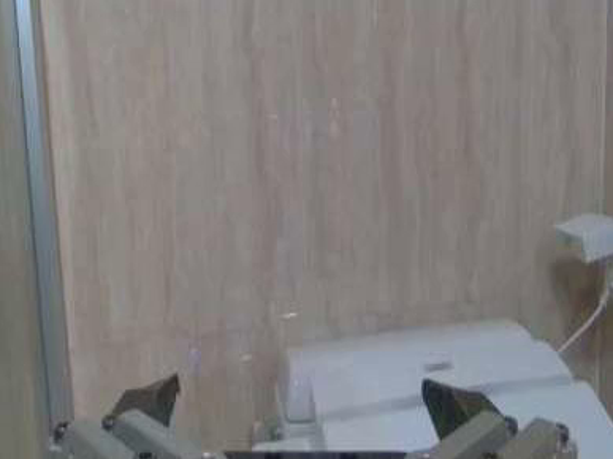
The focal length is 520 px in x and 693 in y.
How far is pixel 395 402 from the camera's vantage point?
72.0cm

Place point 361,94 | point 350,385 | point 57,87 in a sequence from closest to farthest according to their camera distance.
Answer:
point 350,385, point 57,87, point 361,94

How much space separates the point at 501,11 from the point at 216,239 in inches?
25.22

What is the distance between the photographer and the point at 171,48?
0.902 metres

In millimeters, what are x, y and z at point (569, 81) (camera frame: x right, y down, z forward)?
(525, -223, 1049)

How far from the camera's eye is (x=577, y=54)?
3.437 ft

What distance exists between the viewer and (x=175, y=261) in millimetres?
932

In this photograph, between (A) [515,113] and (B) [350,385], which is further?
(A) [515,113]

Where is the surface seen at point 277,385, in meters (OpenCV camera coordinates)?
(-0.051, 0.203, 0.887)

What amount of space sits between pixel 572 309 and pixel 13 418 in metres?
1.068

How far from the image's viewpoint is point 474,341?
84.2 centimetres

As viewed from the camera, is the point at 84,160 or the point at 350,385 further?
the point at 84,160

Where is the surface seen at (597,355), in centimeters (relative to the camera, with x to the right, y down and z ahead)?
(61.2, 19.9, 110.3)

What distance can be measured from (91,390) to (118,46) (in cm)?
46.8

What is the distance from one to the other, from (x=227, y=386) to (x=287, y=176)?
0.318 m

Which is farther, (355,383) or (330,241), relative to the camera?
(330,241)

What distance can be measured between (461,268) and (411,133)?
23.0 centimetres

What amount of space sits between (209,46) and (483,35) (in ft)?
1.725

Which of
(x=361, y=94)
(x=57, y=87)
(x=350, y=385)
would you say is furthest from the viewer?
(x=361, y=94)

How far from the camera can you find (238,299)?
3.144 ft

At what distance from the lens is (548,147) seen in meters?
1.054

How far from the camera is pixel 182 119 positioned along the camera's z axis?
3.005ft

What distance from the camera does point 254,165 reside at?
3.104ft
